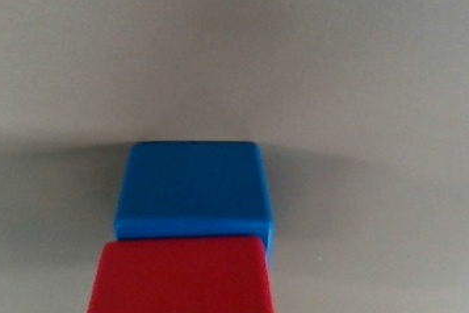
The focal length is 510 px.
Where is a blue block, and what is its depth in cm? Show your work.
Location: (192, 191)
Edge pixels: (120, 184), (269, 200)
Size in the image = sqrt((269 - 120)^2 + (200 - 184)^2) = 150 px
Physical size ≈ 5.1 cm
Depth = focal length * physical size / size in the image = 510 * 5.1 / 150 = 17.3 cm
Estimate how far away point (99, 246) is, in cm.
22.2
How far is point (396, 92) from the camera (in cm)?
18.6
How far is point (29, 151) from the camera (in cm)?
19.5
